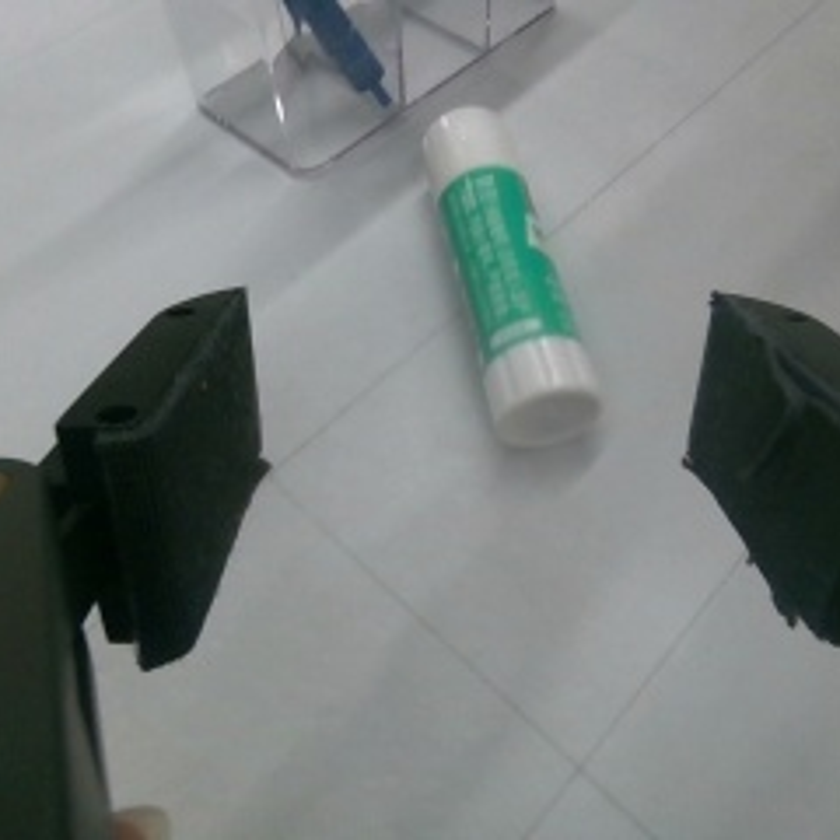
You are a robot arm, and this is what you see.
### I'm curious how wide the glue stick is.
Maybe 0.022 meters.

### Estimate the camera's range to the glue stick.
The camera is 0.178 meters from the glue stick.

